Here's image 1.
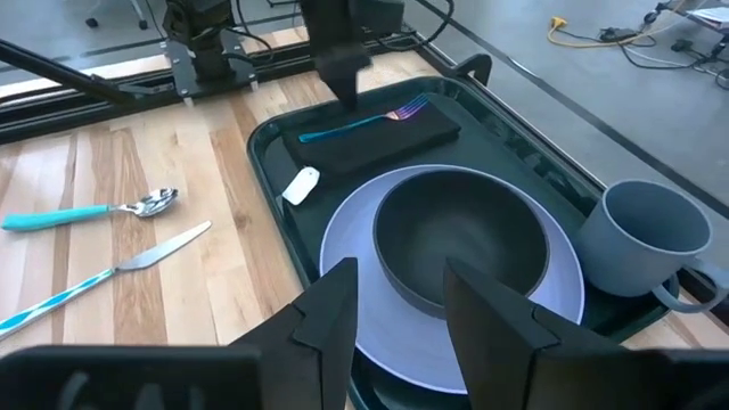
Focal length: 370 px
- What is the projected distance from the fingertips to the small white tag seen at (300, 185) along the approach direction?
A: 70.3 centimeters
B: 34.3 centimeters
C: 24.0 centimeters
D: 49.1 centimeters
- B
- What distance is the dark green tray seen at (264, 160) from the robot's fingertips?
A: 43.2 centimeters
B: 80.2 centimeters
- A
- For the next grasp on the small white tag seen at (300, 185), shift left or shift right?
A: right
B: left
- B
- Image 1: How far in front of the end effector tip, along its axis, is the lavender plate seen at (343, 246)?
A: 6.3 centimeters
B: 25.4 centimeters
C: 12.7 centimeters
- B
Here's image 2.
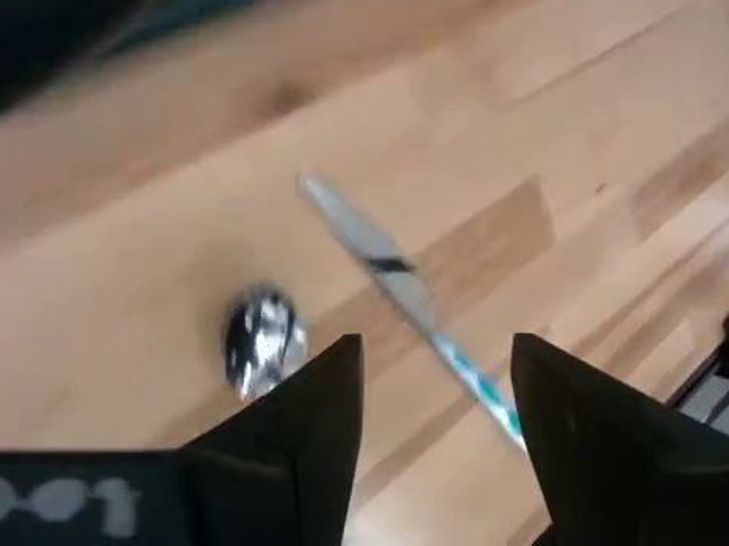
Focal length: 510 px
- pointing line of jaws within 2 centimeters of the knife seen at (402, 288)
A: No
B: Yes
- A
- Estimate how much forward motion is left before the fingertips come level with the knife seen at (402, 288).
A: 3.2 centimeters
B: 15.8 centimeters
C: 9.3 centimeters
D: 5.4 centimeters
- B
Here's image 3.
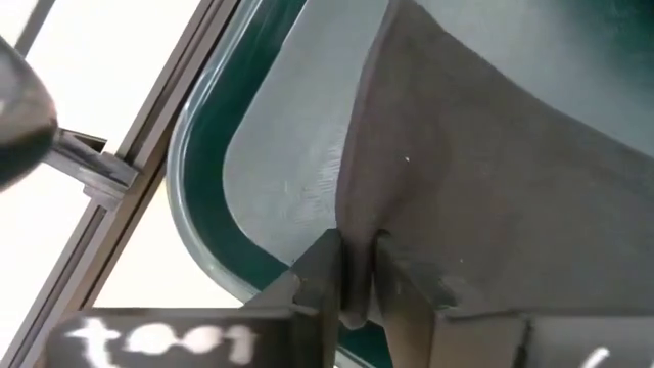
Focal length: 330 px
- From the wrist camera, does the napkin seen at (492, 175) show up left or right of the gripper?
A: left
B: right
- B
